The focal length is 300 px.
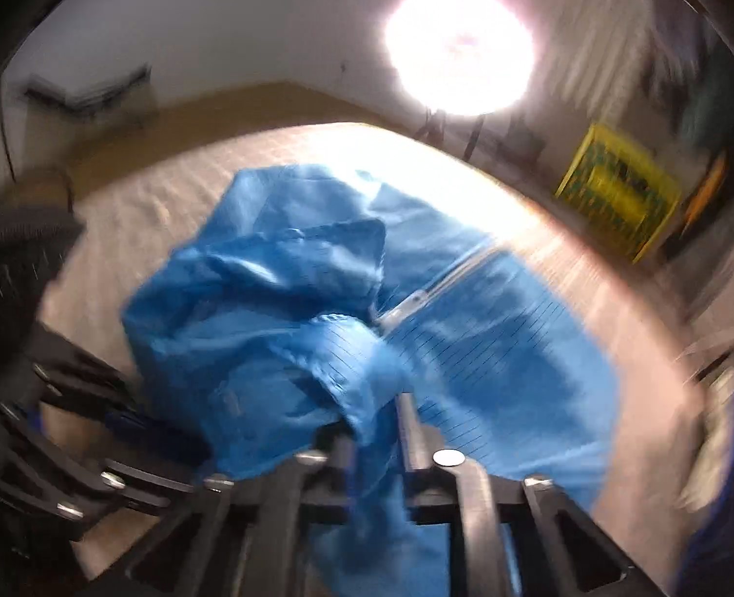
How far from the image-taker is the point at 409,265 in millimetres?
246

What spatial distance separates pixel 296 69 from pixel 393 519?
2.65 metres

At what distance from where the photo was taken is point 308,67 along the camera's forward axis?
175.8 centimetres

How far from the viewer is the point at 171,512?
48 mm

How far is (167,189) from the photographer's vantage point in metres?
0.33

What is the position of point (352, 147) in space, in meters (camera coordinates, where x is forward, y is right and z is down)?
(0.457, -0.025, -0.252)

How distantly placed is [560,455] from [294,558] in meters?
0.19

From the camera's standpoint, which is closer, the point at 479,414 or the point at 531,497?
the point at 531,497

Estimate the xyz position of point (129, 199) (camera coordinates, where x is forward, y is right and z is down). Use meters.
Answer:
(0.311, -0.335, -0.148)

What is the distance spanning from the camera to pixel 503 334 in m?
0.21

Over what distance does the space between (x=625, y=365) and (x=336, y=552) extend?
0.34 meters

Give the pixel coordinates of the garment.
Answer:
(350, 352)

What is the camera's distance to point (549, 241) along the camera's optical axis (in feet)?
1.18

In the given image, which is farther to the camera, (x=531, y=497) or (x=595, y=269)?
(x=595, y=269)

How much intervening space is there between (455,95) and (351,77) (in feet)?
5.18

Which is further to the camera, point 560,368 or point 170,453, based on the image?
point 560,368

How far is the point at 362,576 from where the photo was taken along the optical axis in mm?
99

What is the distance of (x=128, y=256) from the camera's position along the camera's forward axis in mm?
240

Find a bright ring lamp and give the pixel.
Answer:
(458, 46)
